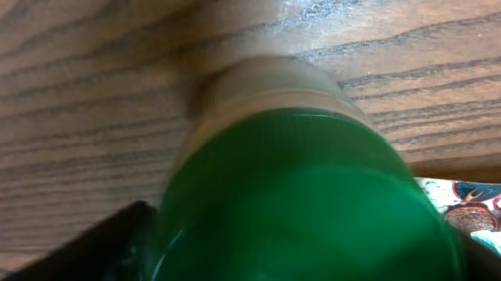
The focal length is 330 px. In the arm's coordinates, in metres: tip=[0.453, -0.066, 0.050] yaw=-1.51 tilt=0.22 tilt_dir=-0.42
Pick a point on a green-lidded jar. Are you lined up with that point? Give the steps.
Green-lidded jar: pixel (296, 206)
Where the gripper would land: (265, 148)
Gap right in the picture ≈ -0.001 m
Gap up in the picture ≈ 0.024 m (measured in the arm's xy plane; from this camera angle, the point appears below the landing spot)
Picture right, in the arm's axes = (cos(yaw), sin(yaw)) = (cos(-1.51), sin(-1.51)) = (0.061, -0.998)
Picture up, in the arm's axes = (-sin(yaw), cos(yaw)) = (0.998, 0.061)
Move = gap right × picture right + gap up × picture up = -0.001 × (0.061, -0.998) + 0.024 × (0.998, 0.061) = (0.024, 0.002) m
Goal = tip + move = (0.453, -0.066) + (0.024, 0.002) = (0.477, -0.064) m
Distance to move = √(0.024² + 0.002²) = 0.024 m
Lined up (within 0.02 m)? 0.024 ≥ 0.02, so no
